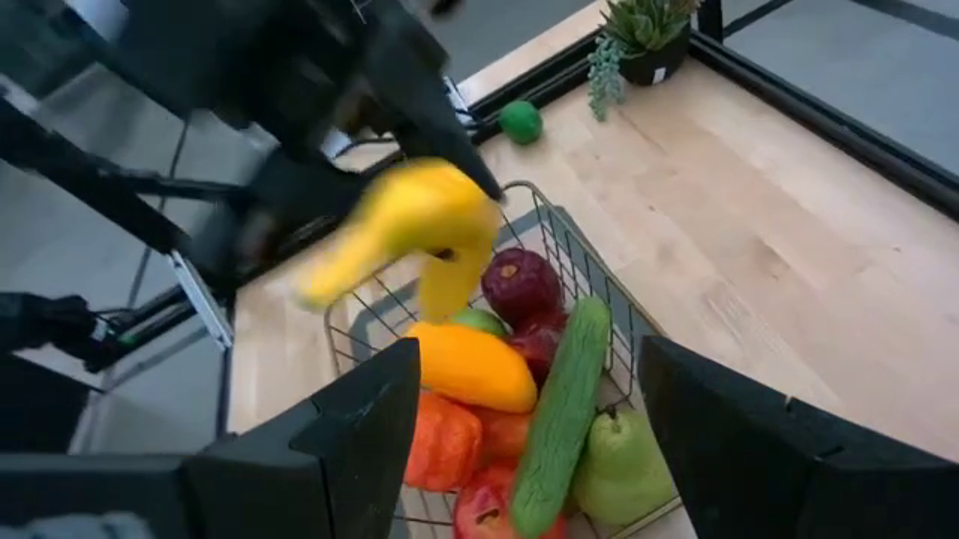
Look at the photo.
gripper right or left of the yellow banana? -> Right
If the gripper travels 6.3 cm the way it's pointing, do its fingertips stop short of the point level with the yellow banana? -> Yes
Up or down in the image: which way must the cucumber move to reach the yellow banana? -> Up
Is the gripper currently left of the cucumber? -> Yes
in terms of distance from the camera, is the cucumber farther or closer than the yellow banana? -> Farther
